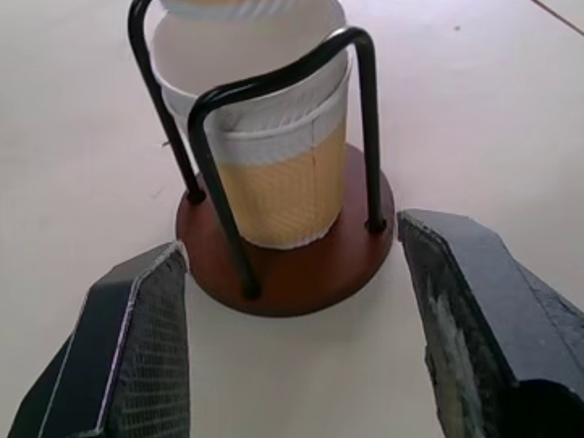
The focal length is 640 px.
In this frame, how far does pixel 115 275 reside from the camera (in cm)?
8.3

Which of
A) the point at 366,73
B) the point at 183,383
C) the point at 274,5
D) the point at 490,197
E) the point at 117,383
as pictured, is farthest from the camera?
the point at 490,197

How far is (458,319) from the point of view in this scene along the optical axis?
0.242 ft

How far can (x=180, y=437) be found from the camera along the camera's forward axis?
0.082 metres

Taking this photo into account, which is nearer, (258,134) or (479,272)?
(479,272)

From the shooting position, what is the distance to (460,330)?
7.3cm

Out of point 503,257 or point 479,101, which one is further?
point 479,101

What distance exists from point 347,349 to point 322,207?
60 mm

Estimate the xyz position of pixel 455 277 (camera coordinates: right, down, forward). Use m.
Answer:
(0.019, 0.007, 0.075)

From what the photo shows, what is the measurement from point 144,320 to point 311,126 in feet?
0.525

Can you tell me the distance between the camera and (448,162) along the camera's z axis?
32.2 cm

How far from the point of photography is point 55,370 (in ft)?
0.222

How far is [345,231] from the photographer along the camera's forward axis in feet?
0.964

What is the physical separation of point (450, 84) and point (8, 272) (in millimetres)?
252

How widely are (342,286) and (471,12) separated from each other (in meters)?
0.217

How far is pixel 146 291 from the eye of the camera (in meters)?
0.080

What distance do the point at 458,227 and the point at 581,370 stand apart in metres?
0.026

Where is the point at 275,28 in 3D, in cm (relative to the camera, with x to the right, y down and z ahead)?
(-0.5, -5.9, 19.8)

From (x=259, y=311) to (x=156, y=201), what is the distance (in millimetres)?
88

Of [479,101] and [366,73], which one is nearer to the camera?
[366,73]

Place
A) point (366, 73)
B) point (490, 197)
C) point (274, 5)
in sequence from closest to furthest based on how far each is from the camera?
point (274, 5) → point (366, 73) → point (490, 197)

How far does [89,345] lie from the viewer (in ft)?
0.229

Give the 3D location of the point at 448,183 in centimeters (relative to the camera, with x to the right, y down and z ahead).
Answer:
(7.5, -1.7, 31.3)
